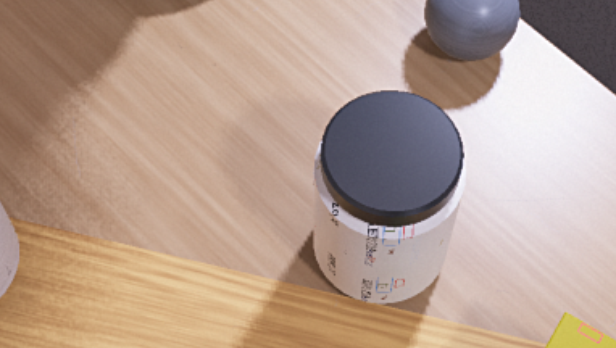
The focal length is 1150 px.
depth of the ball @ (x=471, y=13) 0.645 metres
Between the spot at pixel (x=12, y=198) and the spot at pixel (x=345, y=163), which is nearer the lens? the spot at pixel (x=345, y=163)
Distance of the spot at pixel (x=426, y=279) from camera < 0.29 metres? (Y/N) N
Are the camera and the spot at pixel (x=86, y=99) separated by more than 0.32 metres? (Y/N) Y
